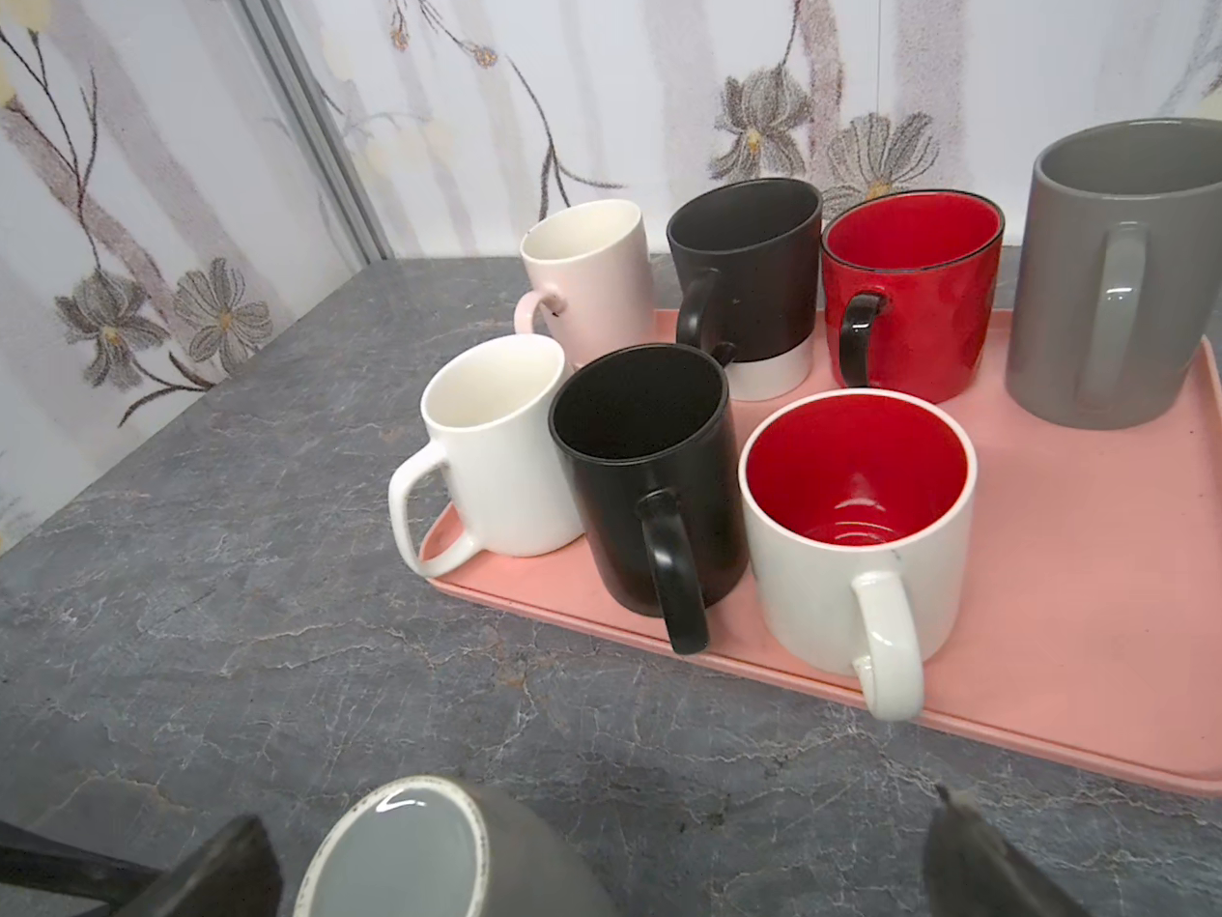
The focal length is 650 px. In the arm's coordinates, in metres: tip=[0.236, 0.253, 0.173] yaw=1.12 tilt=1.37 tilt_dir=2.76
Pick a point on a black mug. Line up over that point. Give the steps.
Black mug: pixel (640, 422)
Spot straight below the gripper: below the picture
Error right in the picture ~ 0.000 m
Error up in the picture ~ 0.230 m
Picture right, in the arm's axes = (cos(yaw), sin(yaw)) = (cos(1.12), sin(1.12)) = (0.436, 0.900)
Picture up, in the arm's axes = (-sin(yaw), cos(yaw)) = (-0.900, 0.436)
Move = error right * picture right + error up * picture up = 0.000 * (0.436, 0.900) + 0.230 * (-0.900, 0.436) = (-0.207, 0.100) m
Target = tip + move = (0.236, 0.253) + (-0.207, 0.100) = (0.029, 0.353) m
Length of the move = sqrt((-0.207)**2 + 0.100**2) = 0.230 m
Already lined up (within 0.02 m)? 0.230 >= 0.02, so no
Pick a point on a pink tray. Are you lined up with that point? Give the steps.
Pink tray: pixel (1110, 664)
Spot straight below the gripper: below the picture
Error right in the picture ~ 0.159 m
Error up in the picture ~ 0.110 m
Picture right, in the arm's axes = (cos(yaw), sin(yaw)) = (cos(1.12), sin(1.12)) = (0.436, 0.900)
Picture up, in the arm's axes = (-sin(yaw), cos(yaw)) = (-0.900, 0.436)
Move = error right * picture right + error up * picture up = 0.159 * (0.436, 0.900) + 0.110 * (-0.900, 0.436) = (-0.030, 0.191) m
Target = tip + move = (0.236, 0.253) + (-0.030, 0.191) = (0.206, 0.444) m
Length of the move = sqrt((-0.030)**2 + 0.191**2) = 0.193 m
Lined up (within 0.02 m)? 0.193 >= 0.02, so no
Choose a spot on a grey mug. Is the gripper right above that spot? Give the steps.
Grey mug: pixel (1162, 253)
Spot straight below the gripper: below the picture
Error right in the picture ~ 0.225 m
Error up in the picture ~ 0.222 m
Picture right, in the arm's axes = (cos(yaw), sin(yaw)) = (cos(1.12), sin(1.12)) = (0.436, 0.900)
Picture up, in the arm's axes = (-sin(yaw), cos(yaw)) = (-0.900, 0.436)
Move = error right * picture right + error up * picture up = 0.225 * (0.436, 0.900) + 0.222 * (-0.900, 0.436) = (-0.102, 0.299) m
Target = tip + move = (0.236, 0.253) + (-0.102, 0.299) = (0.134, 0.552) m
Length of the move = sqrt((-0.102)**2 + 0.299**2) = 0.316 m
Lined up (within 0.02 m)? 0.316 >= 0.02, so no
